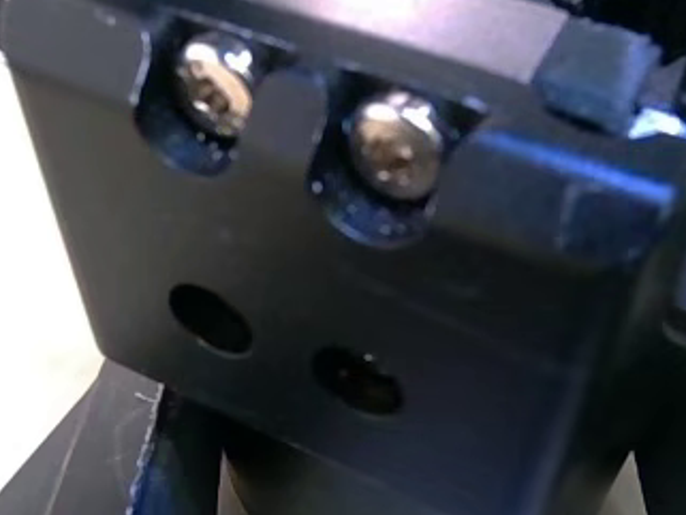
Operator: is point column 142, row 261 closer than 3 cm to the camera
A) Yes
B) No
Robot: B
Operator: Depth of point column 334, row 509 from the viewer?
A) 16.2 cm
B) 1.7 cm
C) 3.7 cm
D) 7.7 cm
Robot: D
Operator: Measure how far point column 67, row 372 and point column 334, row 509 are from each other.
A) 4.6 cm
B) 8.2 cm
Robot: A
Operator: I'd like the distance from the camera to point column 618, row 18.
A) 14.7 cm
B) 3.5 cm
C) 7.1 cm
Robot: C
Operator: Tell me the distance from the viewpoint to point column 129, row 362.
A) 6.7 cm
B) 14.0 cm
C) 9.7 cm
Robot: A
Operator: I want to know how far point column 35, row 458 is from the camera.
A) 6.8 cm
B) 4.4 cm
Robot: A
